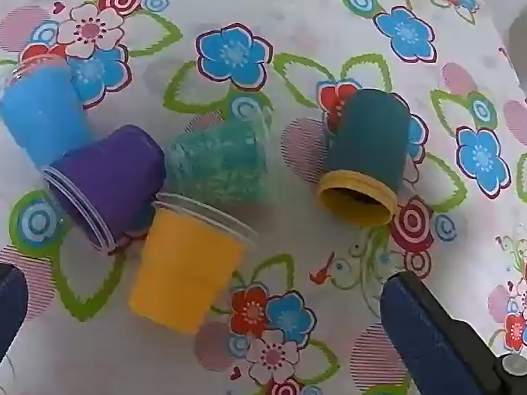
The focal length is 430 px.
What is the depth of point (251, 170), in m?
0.292
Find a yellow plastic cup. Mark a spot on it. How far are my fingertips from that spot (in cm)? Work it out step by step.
Where the fingertips would meet: at (200, 256), depth ≈ 13.1 cm
Yellow plastic cup: at (184, 265), depth ≈ 26.0 cm
Forward = object depth - fingertip depth = 26.0 - 13.1 = 12.9 cm
Right of the fingertips ≈ -1.0 cm
Down from the fingertips ≈ 4.1 cm
Total distance = sqrt(forward^2 + right^2 + down^2) = sqrt(12.9^2 + (-1.0)^2 + 4.1^2) = 13.6 cm
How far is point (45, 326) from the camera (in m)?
0.285
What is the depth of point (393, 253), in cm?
33.3
